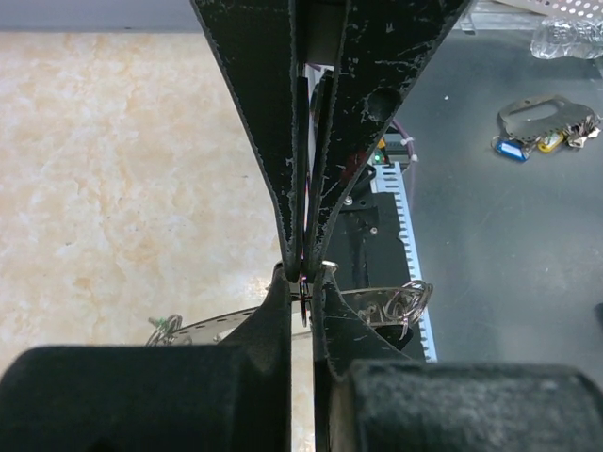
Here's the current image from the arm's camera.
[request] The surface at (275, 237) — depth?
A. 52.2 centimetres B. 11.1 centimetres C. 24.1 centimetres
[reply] A. 52.2 centimetres
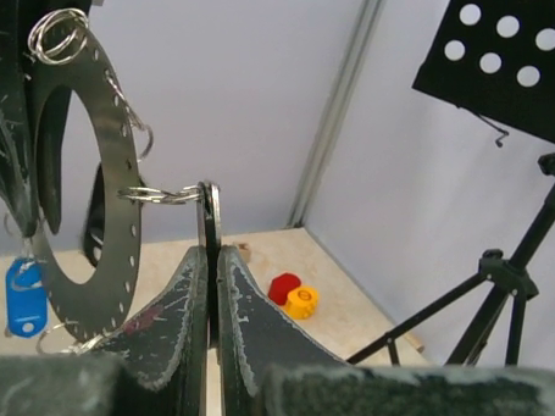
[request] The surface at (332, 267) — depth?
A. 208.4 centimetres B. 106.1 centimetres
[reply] B. 106.1 centimetres
